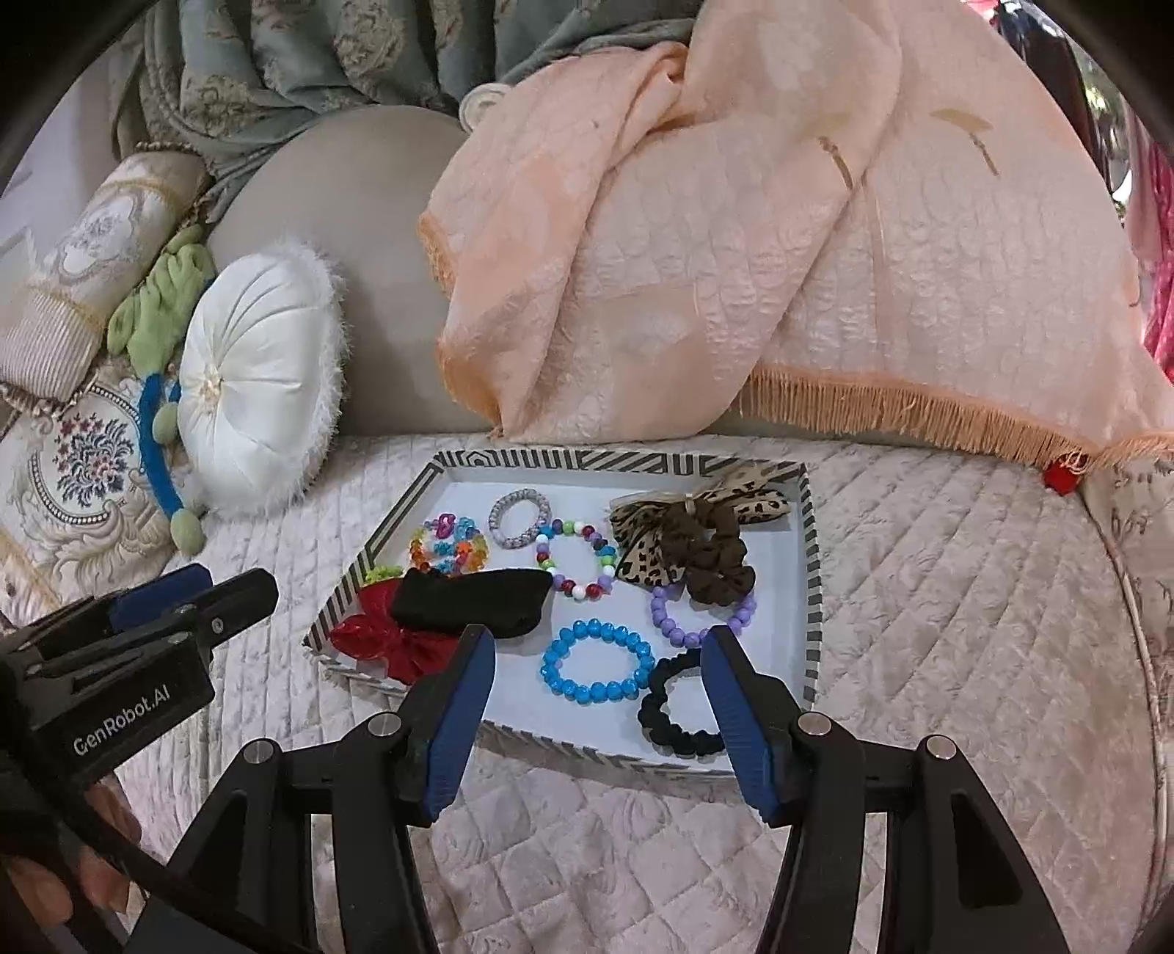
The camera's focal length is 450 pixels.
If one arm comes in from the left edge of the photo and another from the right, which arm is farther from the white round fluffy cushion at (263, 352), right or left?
Right
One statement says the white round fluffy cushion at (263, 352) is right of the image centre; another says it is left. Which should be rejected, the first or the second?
The first
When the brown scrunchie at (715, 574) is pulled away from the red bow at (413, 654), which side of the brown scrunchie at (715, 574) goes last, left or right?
Left
